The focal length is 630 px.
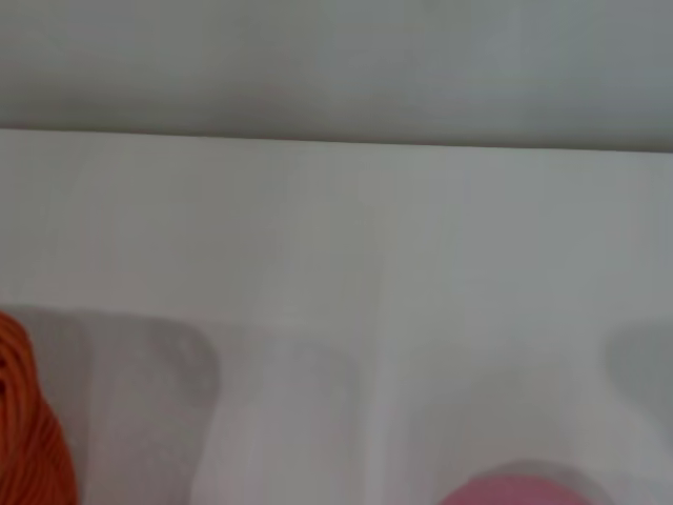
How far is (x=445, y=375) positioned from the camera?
30.3 cm

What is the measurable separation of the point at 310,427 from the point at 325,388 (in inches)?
0.76

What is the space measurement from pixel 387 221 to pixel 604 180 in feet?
0.386

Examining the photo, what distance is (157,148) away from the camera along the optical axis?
0.388 metres

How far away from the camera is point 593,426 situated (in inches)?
11.26

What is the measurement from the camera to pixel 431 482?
0.280 m

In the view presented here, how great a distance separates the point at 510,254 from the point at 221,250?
0.154m

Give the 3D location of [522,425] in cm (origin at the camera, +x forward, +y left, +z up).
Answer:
(28.9, -8.1, -7.7)

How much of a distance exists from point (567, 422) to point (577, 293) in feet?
0.213

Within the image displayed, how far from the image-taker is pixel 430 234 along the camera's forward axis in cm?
34.0

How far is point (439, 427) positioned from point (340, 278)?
0.090 m

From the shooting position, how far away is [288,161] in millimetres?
374

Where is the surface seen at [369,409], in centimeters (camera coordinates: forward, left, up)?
(29.7, -1.2, -7.3)

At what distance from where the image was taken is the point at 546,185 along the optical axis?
1.138ft

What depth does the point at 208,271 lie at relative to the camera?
13.50 inches

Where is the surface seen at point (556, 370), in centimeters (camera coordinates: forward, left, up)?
(30.0, -10.0, -5.5)

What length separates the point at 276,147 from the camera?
379 mm

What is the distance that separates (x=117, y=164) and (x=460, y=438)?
251 mm
